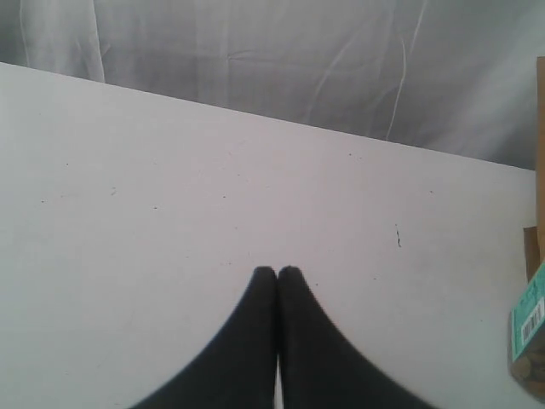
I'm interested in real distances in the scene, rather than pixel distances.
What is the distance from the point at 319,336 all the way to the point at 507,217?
1.771ft

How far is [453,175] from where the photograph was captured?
0.613 meters

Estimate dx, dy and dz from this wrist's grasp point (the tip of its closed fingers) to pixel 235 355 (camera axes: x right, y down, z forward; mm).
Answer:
(-8, -2, -46)

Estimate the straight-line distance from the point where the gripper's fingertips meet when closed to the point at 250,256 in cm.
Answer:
30.1

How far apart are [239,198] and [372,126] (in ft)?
1.266

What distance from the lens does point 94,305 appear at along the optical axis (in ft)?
1.134

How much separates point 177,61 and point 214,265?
0.505 meters

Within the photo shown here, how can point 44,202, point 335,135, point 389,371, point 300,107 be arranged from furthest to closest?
1. point 300,107
2. point 335,135
3. point 44,202
4. point 389,371

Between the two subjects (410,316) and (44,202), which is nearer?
(410,316)

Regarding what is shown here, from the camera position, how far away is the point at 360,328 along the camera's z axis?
359 millimetres

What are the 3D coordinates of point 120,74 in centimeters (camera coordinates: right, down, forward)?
(-29.4, -21.6, 82.2)

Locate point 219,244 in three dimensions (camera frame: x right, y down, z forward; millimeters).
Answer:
(-53, 60, 427)

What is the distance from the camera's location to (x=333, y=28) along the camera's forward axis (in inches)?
27.71

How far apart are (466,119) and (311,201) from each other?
1.303ft

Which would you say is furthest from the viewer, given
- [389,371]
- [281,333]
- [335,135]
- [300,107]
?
[300,107]

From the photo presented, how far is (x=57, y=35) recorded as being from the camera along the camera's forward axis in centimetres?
81.1

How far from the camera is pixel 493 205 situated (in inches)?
21.98

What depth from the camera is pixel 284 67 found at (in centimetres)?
75.4

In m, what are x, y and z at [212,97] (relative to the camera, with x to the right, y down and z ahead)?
(-0.114, -0.170, 0.810)

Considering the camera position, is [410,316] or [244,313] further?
[410,316]

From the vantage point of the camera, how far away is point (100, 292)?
35.7cm

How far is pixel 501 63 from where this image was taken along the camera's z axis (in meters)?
0.688

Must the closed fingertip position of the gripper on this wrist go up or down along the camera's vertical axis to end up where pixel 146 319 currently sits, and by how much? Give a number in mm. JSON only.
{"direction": "down", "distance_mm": 76}

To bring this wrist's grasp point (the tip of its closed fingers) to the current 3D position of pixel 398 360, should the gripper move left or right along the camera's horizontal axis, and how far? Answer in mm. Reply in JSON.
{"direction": "right", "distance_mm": 100}

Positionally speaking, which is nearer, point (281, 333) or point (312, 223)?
point (281, 333)

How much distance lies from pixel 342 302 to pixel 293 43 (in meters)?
0.494

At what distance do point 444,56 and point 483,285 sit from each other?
0.423 meters
